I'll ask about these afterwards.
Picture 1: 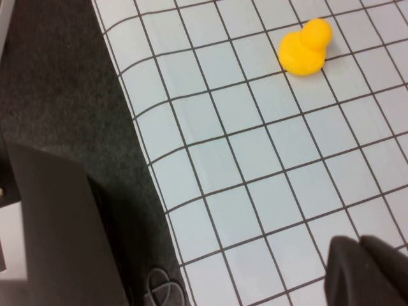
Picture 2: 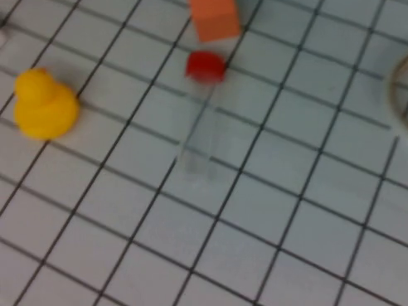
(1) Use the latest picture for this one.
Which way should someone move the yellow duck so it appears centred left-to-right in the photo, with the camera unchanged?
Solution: right
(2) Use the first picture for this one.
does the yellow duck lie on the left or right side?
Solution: right
